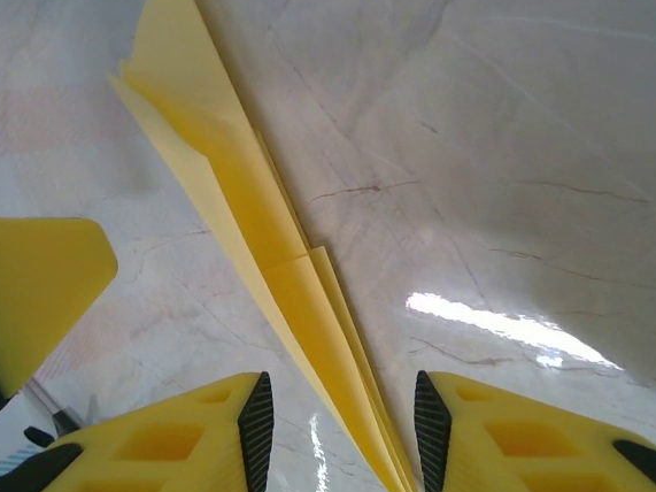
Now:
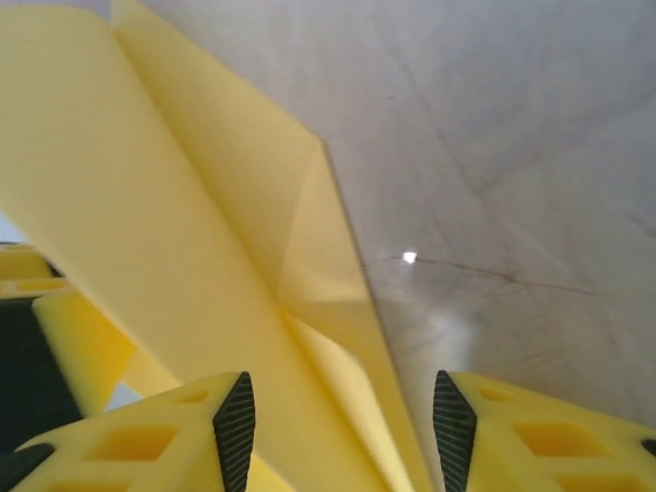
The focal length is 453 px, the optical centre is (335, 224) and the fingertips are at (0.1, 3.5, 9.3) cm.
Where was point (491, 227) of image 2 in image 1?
[358, 156]
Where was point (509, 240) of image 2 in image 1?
[369, 162]
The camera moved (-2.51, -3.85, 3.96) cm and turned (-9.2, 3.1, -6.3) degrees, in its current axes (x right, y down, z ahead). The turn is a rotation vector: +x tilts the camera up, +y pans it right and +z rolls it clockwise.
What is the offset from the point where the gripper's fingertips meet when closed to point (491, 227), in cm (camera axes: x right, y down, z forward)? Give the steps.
Same point in image 1: (358, 156)
Lens distortion: small
Without the rotation = (358, 156) rotated by (9.2, -3.1, 6.3) degrees = (346, 81)
Shift in y = 81 - 227 = -146 px
Pixels from centre = 81 - 224 = -143 px
Depth = (focal length * move down - pixels from centre * move ahead) / shift = (453 * (-3.85) - (-143) * 3.96) / (-146) = (-1744.05 - (-566.28)) / (-146) = -1177.77 / (-146) = 8.1 cm
Right of the camera = (x - centre x) * depth / focal length = (491 - 335) * 8.1 / 453 = 2.8 cm
Down from the camera = (y - centre y) * depth / focal length = (227 - 224) * 8.1 / 453 = 0.1 cm
From the fingertips = (right, down, depth) - fingertips = (2.8, 0.1, 8.1) - (0.1, 3.5, 9.3) = (2.7, -3.4, -1.2) cm
Between the fingers? no
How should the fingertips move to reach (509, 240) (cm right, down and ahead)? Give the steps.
Same point in image 1: (369, 162)
Lens distortion: small
Without the rotation = (369, 162) rotated by (9.2, -3.1, 6.3) degrees = (356, 89)
Shift in x = 356 - 509 = -153 px
Pixels from centre = 356 - 335 = 21 px
Depth = (focal length * move right - pixels from centre * move ahead) / shift = (453 * (-2.51) - 21 * 3.96) / (-153) = (-1137.03 - 83.16) / (-153) = -1220.19 / (-153) = 8.0 cm
Right of the camera = (x - centre x) * depth / focal length = (509 - 335) * 8.0 / 453 = 3.1 cm
Down from the camera = (y - centre y) * depth / focal length = (240 - 224) * 8.0 / 453 = 0.3 cm
From the fingertips = (right, down, depth) - fingertips = (3.1, 0.3, 8.0) - (0.1, 3.5, 9.3) = (3.0, -3.2, -1.3) cm
Between the fingers? no
